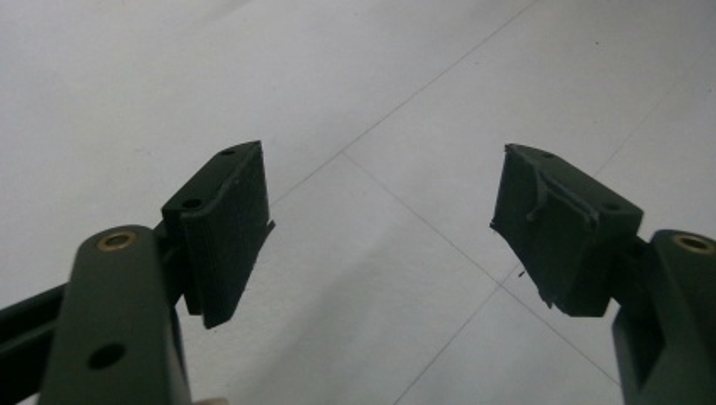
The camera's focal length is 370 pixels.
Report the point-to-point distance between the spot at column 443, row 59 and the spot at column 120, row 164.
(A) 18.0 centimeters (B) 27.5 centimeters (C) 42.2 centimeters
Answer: A
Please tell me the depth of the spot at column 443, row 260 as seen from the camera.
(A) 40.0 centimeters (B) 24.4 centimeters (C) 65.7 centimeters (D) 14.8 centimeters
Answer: D
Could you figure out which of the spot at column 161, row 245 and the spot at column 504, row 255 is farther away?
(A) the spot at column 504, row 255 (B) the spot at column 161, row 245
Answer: A
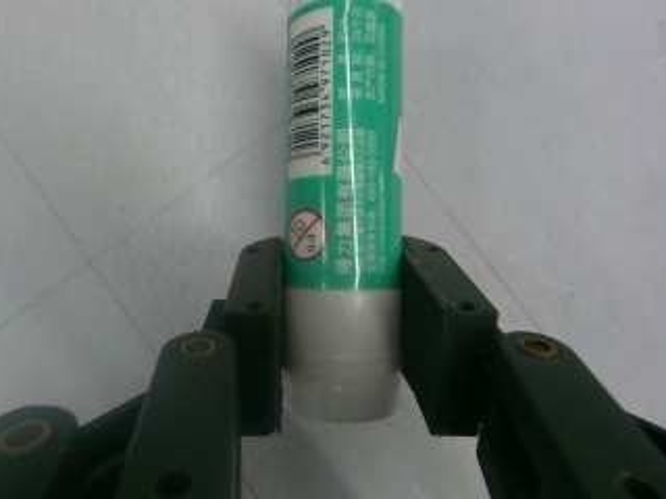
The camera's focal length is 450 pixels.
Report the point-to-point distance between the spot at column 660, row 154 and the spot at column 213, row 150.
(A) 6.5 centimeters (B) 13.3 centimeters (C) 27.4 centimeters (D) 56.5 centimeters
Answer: B
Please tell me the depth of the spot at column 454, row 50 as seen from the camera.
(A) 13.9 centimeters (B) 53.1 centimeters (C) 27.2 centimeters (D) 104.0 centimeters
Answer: A
